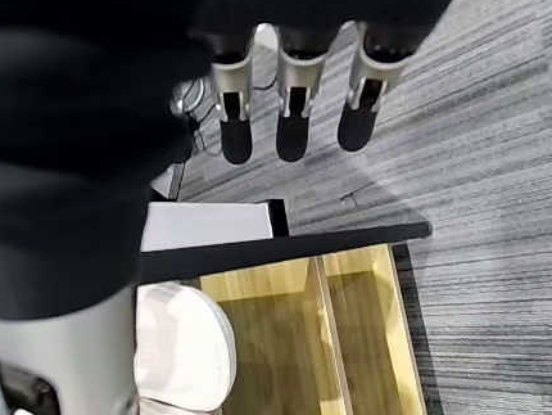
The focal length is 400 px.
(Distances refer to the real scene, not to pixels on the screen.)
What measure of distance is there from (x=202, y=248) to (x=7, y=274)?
0.28m

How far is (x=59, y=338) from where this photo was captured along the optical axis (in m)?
0.07

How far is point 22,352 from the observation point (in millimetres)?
64

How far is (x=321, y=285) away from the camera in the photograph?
469mm

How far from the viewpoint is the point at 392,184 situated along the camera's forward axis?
70.8 centimetres

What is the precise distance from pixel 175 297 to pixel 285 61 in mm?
227

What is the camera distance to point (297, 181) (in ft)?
2.69

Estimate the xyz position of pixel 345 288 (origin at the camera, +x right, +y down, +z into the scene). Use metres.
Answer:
(0.106, 0.125, 0.636)

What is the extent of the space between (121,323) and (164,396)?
11.36 inches

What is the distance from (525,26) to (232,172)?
0.56 m

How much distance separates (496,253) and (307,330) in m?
0.32

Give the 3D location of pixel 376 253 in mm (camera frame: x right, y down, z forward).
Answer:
(146, 69, 617)

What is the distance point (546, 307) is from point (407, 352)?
18.5cm

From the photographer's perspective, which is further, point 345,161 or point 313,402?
point 345,161

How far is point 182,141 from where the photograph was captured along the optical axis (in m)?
0.07

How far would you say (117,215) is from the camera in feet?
0.20

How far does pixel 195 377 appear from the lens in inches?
11.70

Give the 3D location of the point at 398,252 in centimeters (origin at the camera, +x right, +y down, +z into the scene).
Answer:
(20.0, 7.6, 70.5)

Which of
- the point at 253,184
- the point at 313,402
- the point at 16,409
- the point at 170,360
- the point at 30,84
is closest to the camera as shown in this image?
the point at 30,84

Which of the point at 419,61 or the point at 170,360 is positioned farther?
the point at 419,61

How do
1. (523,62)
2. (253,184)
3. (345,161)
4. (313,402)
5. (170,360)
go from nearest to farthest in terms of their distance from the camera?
(170,360), (313,402), (523,62), (345,161), (253,184)

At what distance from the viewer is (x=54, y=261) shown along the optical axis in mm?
56
